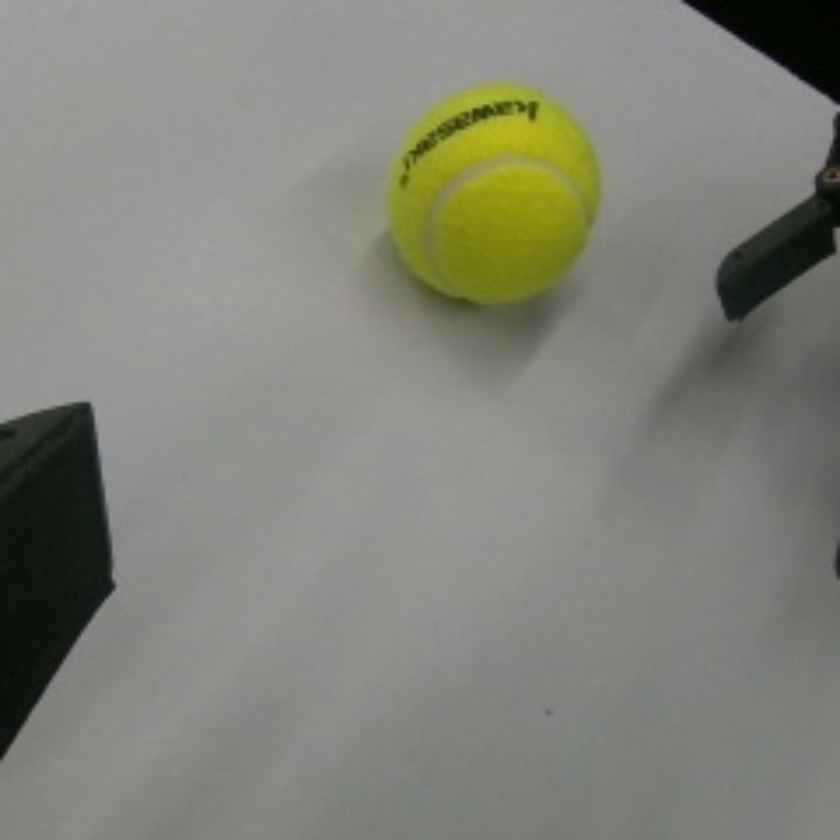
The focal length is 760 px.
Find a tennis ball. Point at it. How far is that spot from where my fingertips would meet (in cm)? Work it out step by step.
Where the fingertips would meet: pixel (460, 433), depth ≈ 11.2 cm
Tennis ball: pixel (491, 183), depth ≈ 21.0 cm
Forward = object depth − fingertip depth = 21.0 − 11.2 = 9.8 cm
Right of the fingertips ≈ 1.8 cm
Down from the fingertips ≈ -6.8 cm
Straight-line distance = √(forward² + right² + down²) = √(9.8² + 1.8² + (-6.8)²) = 12.1 cm
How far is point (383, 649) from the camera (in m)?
0.202
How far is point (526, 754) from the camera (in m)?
0.200
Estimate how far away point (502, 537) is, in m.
0.227
